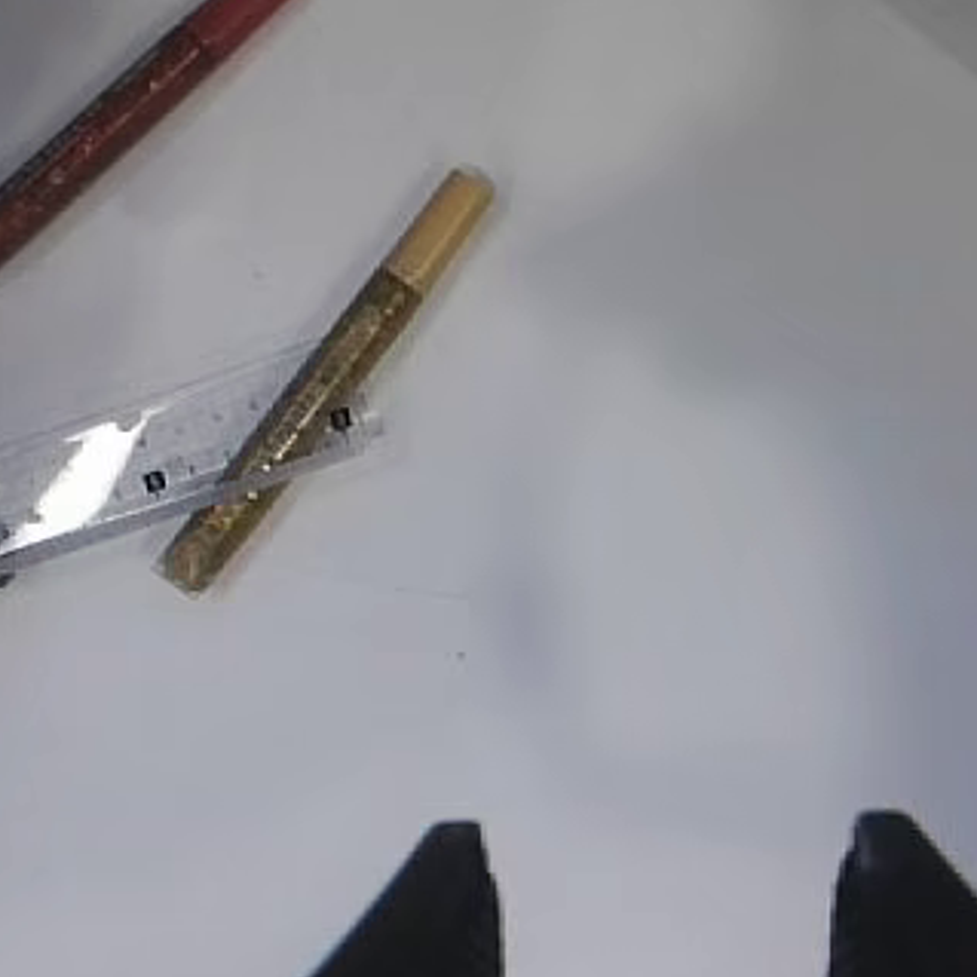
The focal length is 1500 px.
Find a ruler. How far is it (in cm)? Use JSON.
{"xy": [117, 473], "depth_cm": 39.5}
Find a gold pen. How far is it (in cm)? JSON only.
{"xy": [408, 274], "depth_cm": 38.7}
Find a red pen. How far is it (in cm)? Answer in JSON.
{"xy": [179, 65], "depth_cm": 39.5}
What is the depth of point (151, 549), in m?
0.398
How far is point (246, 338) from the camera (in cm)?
40.0
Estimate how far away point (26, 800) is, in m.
0.395
